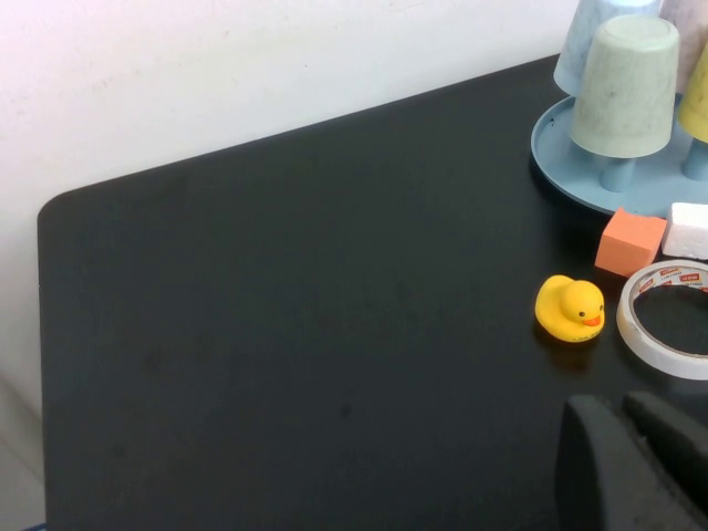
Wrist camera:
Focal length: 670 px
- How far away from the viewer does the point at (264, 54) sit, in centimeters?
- ~60.5 centimeters.
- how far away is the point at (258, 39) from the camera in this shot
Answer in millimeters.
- ~593 millimeters.
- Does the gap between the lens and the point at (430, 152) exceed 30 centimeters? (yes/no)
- Yes.
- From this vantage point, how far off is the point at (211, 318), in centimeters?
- ~49.7 centimeters.
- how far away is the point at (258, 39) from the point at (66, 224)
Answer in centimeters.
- ~23.0 centimeters.
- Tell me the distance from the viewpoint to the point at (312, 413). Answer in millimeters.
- ~436 millimeters.
